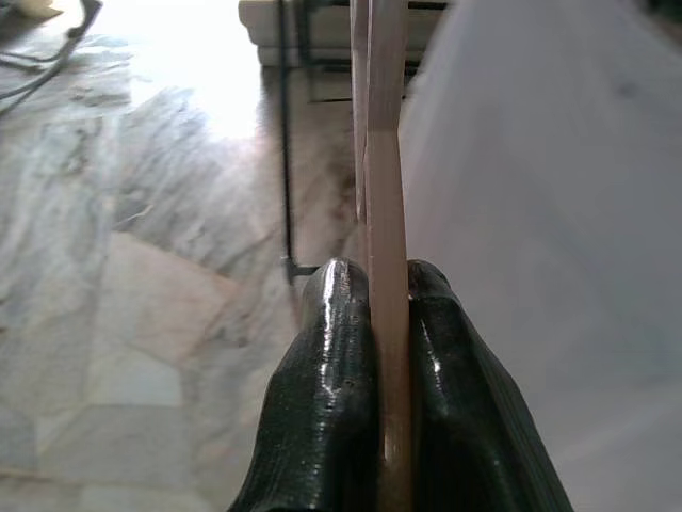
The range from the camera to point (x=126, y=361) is 79.7 centimeters.
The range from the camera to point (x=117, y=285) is 88.1 centimeters.
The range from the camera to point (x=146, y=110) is 122.4 centimeters.
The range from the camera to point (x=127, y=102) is 124.6 centimeters.
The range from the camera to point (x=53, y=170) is 107.1 centimeters.
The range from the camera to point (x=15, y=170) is 106.7 centimeters.
